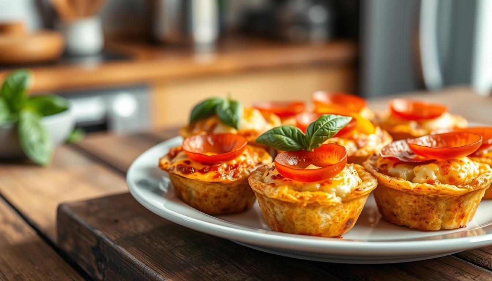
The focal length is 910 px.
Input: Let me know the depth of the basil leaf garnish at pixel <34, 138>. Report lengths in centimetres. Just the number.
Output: 71.7
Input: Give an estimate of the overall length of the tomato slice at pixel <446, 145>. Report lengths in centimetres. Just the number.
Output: 4.3
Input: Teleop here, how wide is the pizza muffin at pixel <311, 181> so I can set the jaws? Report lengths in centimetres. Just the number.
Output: 6.8
